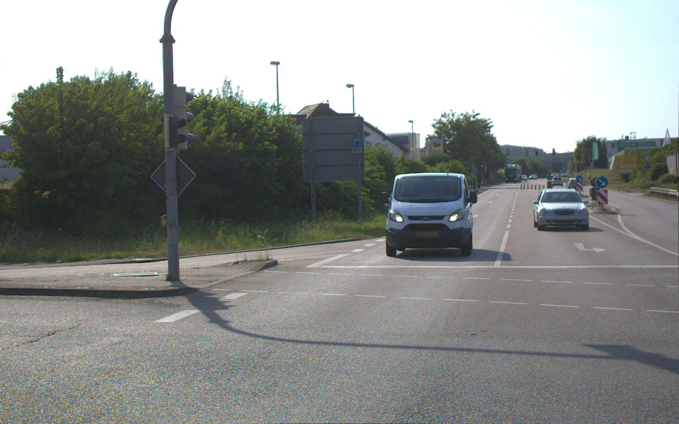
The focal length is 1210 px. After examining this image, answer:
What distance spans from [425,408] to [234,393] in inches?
67.0

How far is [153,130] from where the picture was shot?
3963cm

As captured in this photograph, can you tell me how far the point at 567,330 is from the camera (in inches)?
524

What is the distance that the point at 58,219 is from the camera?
38049mm

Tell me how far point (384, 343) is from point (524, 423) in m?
4.28

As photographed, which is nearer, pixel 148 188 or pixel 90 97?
pixel 90 97

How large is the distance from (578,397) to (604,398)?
19 cm

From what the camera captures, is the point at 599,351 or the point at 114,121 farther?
the point at 114,121

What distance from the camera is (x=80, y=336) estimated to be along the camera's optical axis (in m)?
13.1

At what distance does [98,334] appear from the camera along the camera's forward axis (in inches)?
522

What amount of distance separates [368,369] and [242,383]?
1223 mm

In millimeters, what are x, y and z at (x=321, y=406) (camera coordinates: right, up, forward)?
(-113, -1412, 8635)

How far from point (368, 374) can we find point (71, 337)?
4.27 m

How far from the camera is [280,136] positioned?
46.5m

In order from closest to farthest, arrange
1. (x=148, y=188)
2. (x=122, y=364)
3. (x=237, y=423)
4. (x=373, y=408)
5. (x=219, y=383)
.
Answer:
(x=237, y=423) → (x=373, y=408) → (x=219, y=383) → (x=122, y=364) → (x=148, y=188)

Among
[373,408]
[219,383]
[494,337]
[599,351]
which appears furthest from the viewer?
[494,337]

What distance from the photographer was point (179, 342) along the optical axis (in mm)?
12551

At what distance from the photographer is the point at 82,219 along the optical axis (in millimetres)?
38280

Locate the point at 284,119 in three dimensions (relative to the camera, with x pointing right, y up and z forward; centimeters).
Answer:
(-224, 370, 5148)

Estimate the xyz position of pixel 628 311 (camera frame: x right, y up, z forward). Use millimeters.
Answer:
(3695, -1305, 15367)

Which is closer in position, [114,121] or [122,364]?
[122,364]

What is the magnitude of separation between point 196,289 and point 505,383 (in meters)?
9.29

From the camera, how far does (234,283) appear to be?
67.3 feet
